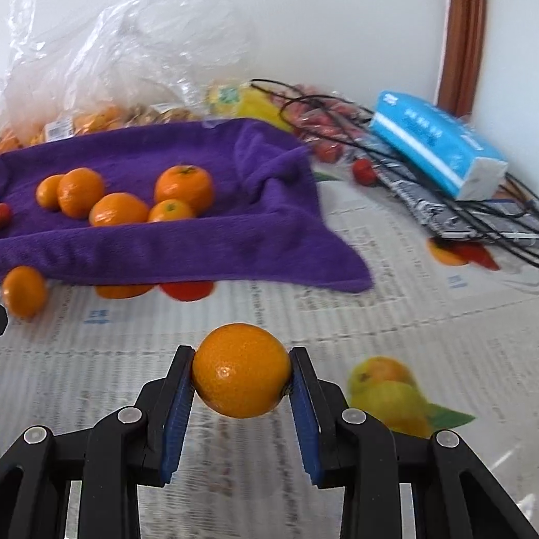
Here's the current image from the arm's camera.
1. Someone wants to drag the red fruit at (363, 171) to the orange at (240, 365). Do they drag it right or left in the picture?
left
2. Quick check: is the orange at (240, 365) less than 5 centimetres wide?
yes
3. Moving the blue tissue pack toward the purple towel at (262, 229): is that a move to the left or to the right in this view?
left
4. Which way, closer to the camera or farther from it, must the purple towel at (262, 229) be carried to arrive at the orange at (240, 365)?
closer
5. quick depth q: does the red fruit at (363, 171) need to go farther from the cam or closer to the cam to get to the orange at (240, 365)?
closer
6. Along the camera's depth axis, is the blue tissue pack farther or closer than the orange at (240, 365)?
farther
